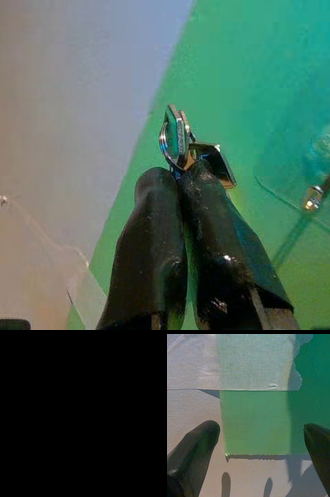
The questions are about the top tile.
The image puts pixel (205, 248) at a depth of 6.3 cm.
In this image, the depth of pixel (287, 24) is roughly 11.7 cm.
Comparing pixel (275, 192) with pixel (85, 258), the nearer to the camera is pixel (275, 192).
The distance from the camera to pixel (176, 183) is 9.1 cm.
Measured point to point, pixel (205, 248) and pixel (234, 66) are 9.8 cm apart.
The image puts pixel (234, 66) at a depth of 13.3 cm.
